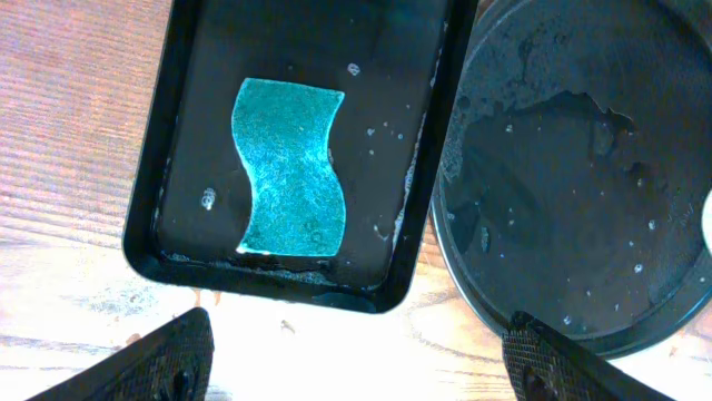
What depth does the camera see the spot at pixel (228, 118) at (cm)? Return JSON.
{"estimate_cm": 25.3}
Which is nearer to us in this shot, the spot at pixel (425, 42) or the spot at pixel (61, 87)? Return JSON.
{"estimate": "spot at pixel (61, 87)"}
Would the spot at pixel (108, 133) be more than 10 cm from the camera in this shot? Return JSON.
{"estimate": true}
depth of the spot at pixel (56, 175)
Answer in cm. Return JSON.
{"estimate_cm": 23.1}
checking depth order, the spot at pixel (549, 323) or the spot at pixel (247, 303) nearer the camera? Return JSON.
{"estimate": "spot at pixel (247, 303)"}
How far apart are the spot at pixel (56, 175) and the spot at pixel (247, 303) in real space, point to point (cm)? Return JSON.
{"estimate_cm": 15.2}
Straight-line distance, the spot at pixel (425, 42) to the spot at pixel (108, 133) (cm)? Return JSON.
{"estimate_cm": 23.8}
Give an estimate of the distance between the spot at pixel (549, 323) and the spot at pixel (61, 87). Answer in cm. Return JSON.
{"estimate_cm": 42.7}
